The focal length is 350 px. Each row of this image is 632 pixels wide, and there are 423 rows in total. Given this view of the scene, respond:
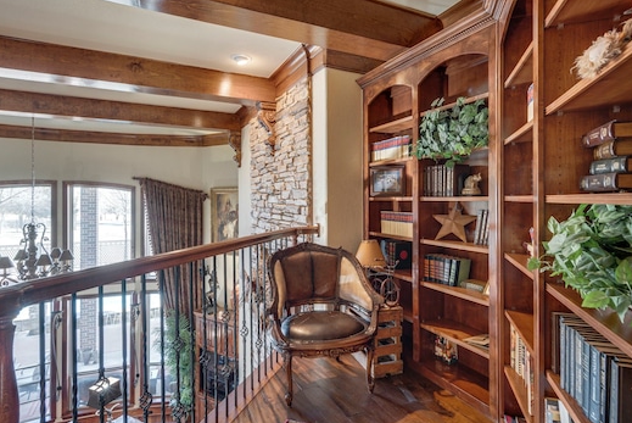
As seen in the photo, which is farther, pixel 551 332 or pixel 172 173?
pixel 172 173

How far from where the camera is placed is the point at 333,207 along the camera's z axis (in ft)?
10.2

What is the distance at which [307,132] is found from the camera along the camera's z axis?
3290 millimetres

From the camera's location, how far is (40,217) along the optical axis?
5784 mm

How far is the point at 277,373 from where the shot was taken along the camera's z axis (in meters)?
2.68

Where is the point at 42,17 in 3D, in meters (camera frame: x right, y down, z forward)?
(-2.09, -1.48, 2.65)

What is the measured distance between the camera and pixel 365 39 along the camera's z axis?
2.54 metres

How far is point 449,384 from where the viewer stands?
240 cm

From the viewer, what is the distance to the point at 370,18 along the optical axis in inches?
99.1

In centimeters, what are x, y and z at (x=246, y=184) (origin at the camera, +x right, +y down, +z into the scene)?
(-105, -41, 532)

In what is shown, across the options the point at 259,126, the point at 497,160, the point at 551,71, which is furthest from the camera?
the point at 259,126

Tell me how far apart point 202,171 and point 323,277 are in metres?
4.81

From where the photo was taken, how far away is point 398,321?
2.63m

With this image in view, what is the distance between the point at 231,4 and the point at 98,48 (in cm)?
196

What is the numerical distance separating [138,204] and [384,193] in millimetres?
5101

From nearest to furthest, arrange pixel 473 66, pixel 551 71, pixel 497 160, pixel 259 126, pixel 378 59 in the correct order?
1. pixel 551 71
2. pixel 497 160
3. pixel 473 66
4. pixel 378 59
5. pixel 259 126

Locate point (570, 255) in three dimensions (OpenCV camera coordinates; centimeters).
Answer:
(69, 12, 95)

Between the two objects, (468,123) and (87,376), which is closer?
(468,123)

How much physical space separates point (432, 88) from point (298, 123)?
1.34 m

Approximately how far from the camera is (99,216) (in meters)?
6.22

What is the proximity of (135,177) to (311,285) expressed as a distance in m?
4.95

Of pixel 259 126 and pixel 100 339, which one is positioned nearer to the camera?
pixel 100 339

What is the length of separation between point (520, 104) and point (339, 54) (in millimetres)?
1652
